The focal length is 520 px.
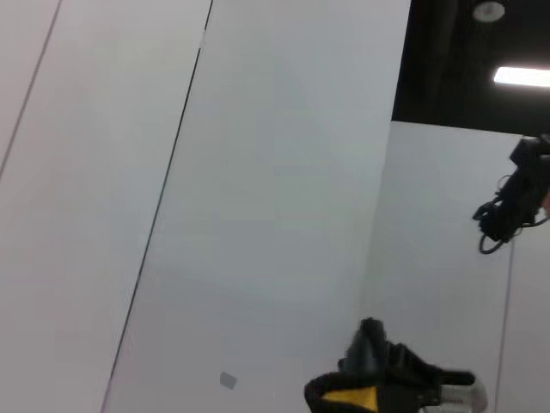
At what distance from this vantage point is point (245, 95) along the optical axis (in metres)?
1.003

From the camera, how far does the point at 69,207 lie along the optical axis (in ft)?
2.286

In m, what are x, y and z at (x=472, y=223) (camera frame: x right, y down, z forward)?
(0.564, 0.040, 1.465)

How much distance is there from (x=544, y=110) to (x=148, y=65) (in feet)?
6.709

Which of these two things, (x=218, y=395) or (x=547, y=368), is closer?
(x=218, y=395)

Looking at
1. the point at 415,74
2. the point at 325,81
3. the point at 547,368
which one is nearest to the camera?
the point at 325,81

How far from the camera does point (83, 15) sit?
0.673m

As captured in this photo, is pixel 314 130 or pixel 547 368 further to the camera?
pixel 547 368

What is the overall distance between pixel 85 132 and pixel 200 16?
42.5 centimetres

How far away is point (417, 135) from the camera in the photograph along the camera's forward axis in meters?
1.546

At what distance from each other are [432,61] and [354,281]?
5.896 feet

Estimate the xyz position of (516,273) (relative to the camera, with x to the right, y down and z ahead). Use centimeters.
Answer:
(66.6, 17.4, 142.8)

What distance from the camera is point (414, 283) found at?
4.679ft

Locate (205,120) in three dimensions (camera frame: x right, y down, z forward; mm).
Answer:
(-120, -166, 990)

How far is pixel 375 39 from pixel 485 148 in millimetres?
665

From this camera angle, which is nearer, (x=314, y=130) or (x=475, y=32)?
(x=314, y=130)

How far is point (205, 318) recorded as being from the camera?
0.889 metres

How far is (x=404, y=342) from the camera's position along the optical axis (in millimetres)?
1385

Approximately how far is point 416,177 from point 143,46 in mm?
937

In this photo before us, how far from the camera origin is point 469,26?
7.941ft

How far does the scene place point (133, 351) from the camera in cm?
87.3

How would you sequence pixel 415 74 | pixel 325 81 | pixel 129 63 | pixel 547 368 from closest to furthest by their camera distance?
pixel 129 63 < pixel 325 81 < pixel 547 368 < pixel 415 74

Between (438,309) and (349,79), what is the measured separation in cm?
71.4
